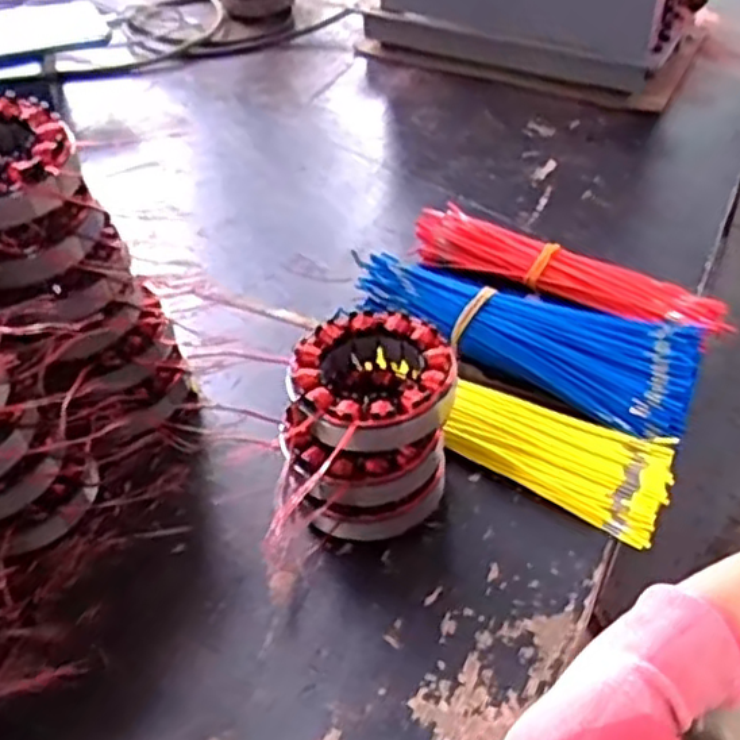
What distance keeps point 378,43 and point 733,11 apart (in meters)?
0.452

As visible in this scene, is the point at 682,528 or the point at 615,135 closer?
the point at 615,135

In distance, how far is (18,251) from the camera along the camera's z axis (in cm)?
43.7

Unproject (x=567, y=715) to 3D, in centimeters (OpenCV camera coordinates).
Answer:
(6.9, 12.1, 27.8)

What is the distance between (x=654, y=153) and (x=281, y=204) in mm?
358

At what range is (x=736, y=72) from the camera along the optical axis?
0.922 metres

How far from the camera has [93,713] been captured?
413 mm

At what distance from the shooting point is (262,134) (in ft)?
2.760

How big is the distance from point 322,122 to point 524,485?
0.505m

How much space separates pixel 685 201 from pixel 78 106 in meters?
0.631

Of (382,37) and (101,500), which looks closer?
(101,500)

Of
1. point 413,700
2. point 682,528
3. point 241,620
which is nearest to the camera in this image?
point 413,700

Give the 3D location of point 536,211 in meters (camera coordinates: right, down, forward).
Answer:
(0.145, -0.135, 0.718)

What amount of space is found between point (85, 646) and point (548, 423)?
0.289 meters

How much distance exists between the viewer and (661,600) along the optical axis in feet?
1.023

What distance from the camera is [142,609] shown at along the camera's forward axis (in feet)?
1.502

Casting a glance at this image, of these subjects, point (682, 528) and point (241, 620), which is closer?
point (241, 620)

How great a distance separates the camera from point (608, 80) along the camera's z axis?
85.0 cm

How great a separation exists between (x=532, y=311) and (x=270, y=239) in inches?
9.54

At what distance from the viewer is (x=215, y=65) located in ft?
3.129

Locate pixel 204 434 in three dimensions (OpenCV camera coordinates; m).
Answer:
(-0.103, 0.042, 0.544)

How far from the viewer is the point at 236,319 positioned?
627mm

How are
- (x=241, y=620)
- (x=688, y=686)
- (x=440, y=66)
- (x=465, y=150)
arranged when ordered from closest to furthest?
(x=688, y=686) → (x=241, y=620) → (x=465, y=150) → (x=440, y=66)
